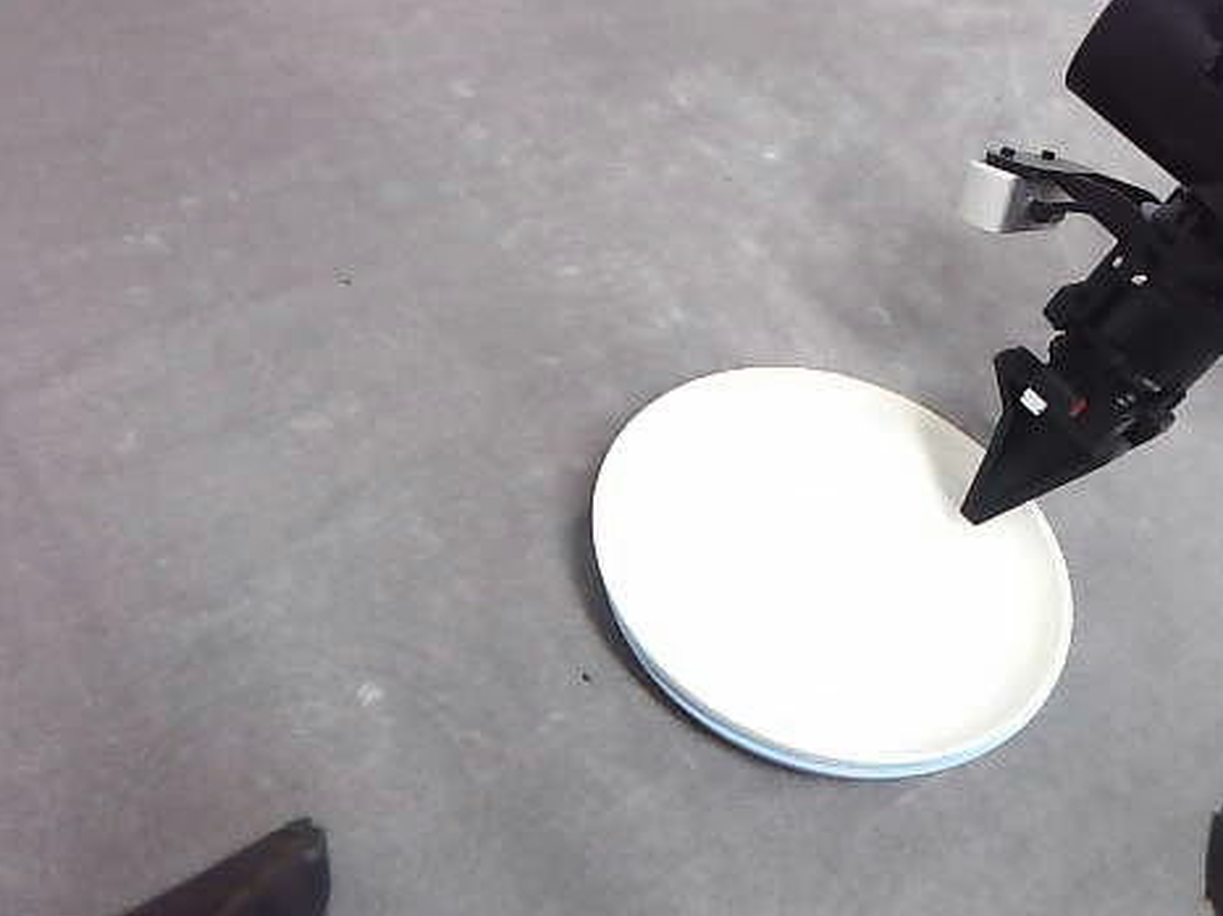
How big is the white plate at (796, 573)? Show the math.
Real size: about 20.7 cm
Opposite edges: (603, 462), (1052, 686)
Apparent size = sqrt((1052 - 603)^2 + (686 - 462)^2) = 502 px
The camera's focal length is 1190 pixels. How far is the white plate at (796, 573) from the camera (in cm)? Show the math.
Depth = focal length * real size / apparent size = 1190 * 20.7 / 502 = 49.1 cm
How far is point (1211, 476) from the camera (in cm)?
61.5
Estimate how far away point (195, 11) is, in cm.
66.4
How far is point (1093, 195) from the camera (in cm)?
46.8
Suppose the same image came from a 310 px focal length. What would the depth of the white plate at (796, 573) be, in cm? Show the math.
Depth = focal length * real size / apparent size = 310 * 20.7 / 502 = 12.8 cm
